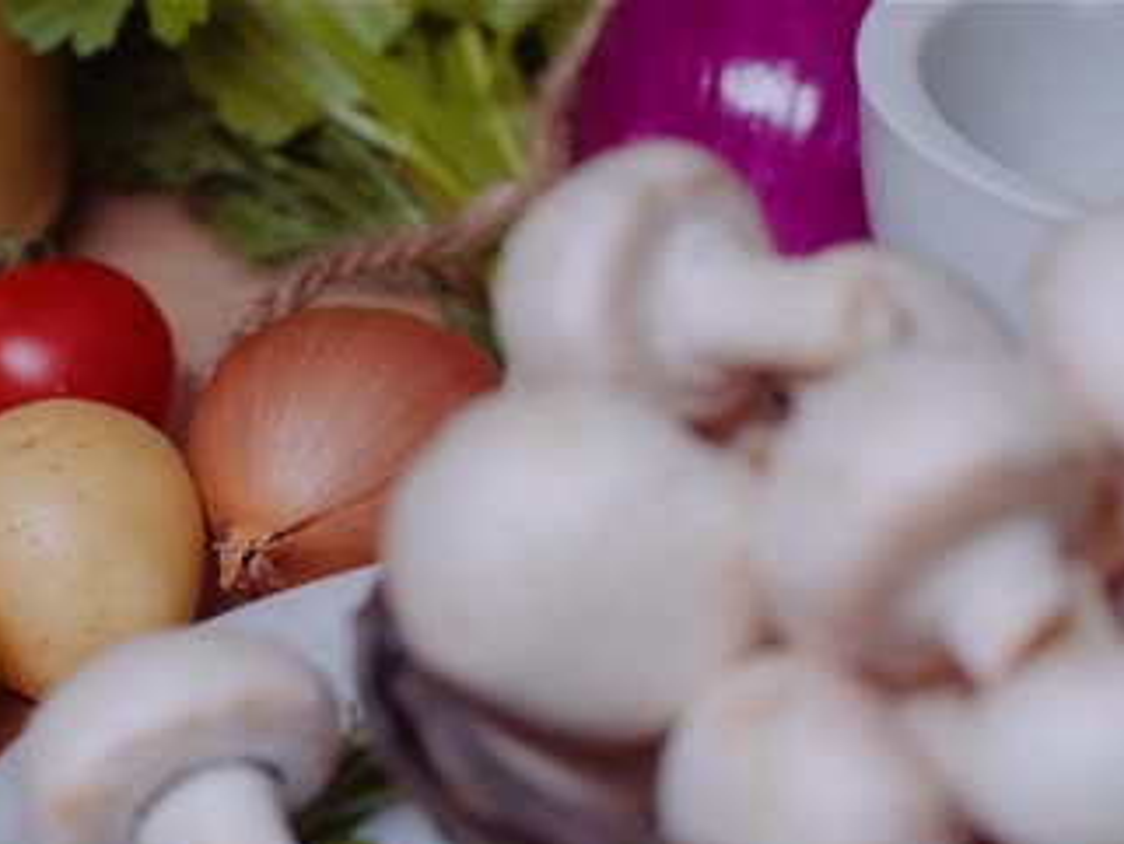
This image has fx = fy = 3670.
Input: Is the mushroom cap at (x=572, y=558) small enough across to fit a 3 cm opening? Yes or no?
Output: No
Input: How far apart, point to point, are the mushroom cap at (x=572, y=558) and the brown onion at (x=320, y=436) (cm)? No need to be exact.
Output: Roughly 16 cm
Input: Actual length of the white mushroom at (x=698, y=288), please. I need it in cm. No need to be exact.
Output: Roughly 6 cm
Input: I want to know how far the white mushroom at (x=698, y=288) is from the red tomato at (x=47, y=348). I need it in cm. No need to be exact.
Output: Roughly 19 cm
